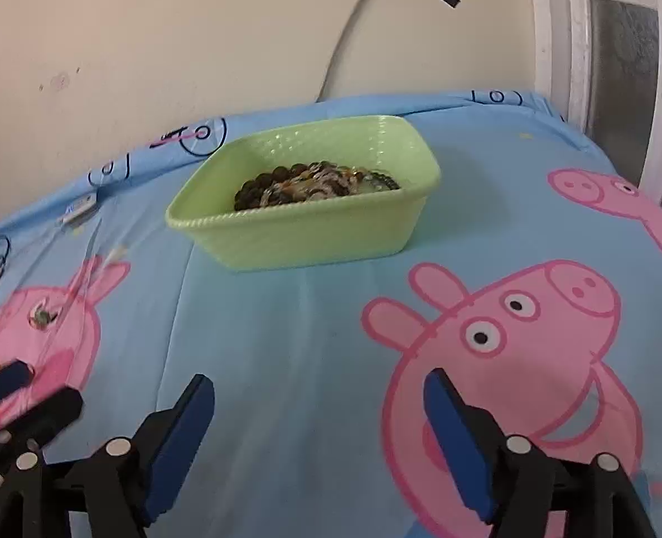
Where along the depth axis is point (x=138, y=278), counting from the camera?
roughly 0.245 m
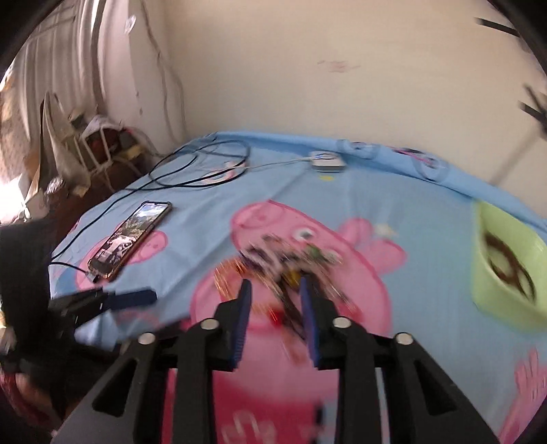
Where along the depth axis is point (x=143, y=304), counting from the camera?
roughly 0.171 m
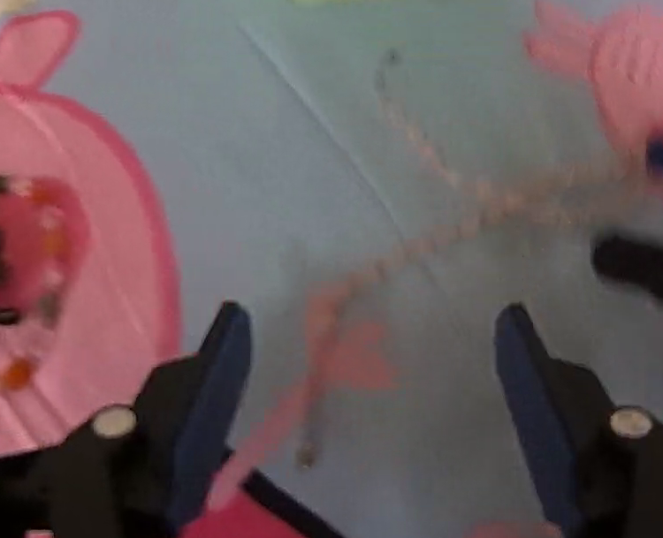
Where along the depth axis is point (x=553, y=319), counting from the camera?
roughly 0.157 m
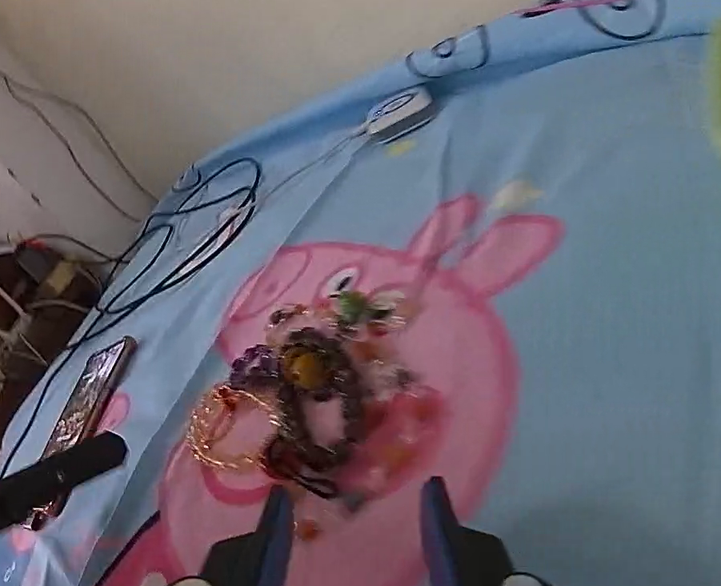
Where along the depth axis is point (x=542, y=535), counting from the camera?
roughly 0.113 m
